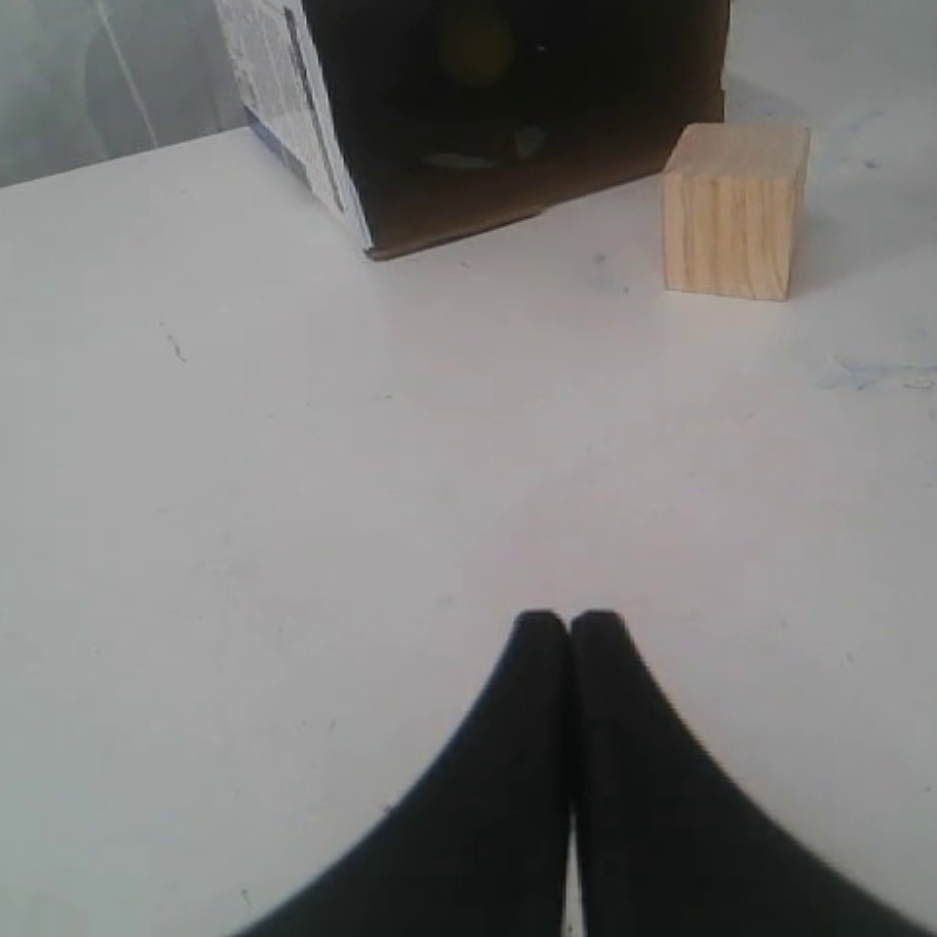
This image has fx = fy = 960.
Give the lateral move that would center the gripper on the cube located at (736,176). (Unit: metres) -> Right: 0.080 m
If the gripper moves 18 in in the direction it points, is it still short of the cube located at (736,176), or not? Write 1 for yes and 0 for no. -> 0
